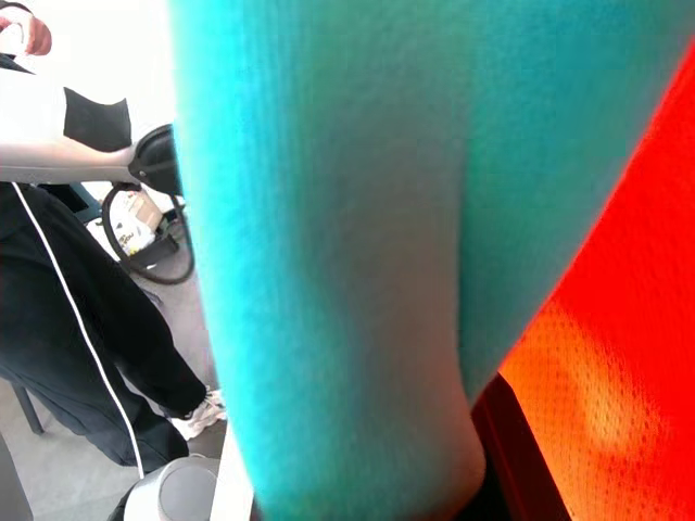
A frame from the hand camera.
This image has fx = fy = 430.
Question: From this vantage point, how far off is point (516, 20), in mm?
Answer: Point (516, 20) lies at roughly 48 mm from the camera.

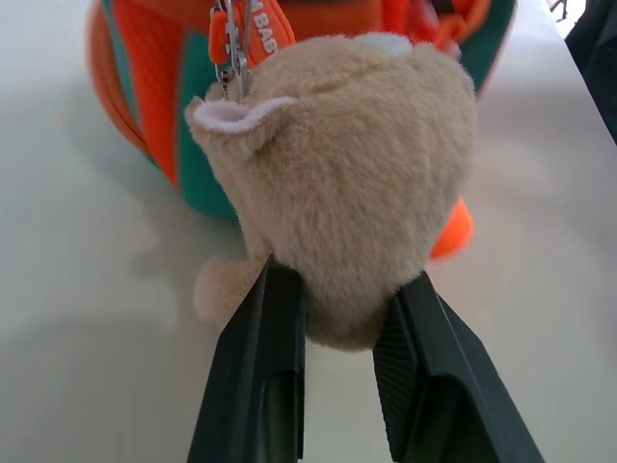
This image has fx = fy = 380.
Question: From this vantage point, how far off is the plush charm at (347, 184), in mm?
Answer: The plush charm at (347, 184) lies at roughly 69 mm from the camera.

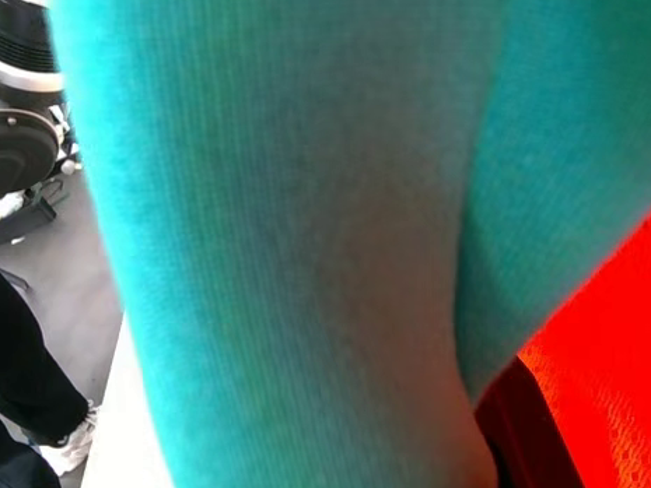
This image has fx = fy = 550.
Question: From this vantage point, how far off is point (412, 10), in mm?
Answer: Point (412, 10) lies at roughly 44 mm from the camera.

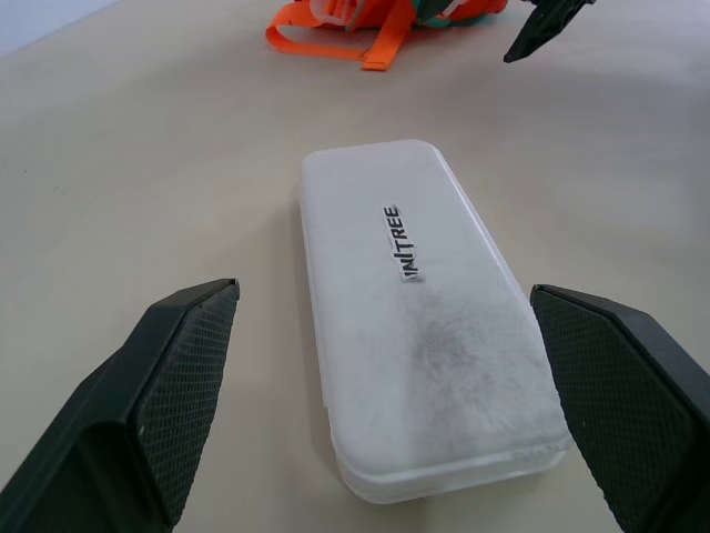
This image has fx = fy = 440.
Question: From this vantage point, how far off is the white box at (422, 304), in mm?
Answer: The white box at (422, 304) lies at roughly 149 mm from the camera.

